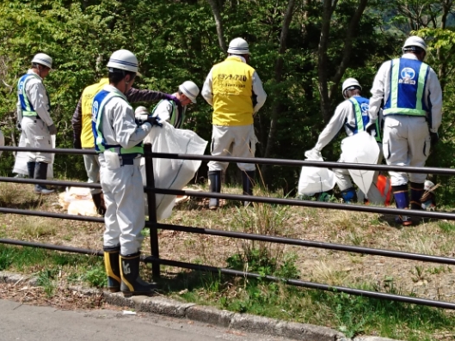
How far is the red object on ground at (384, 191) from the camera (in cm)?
868.0
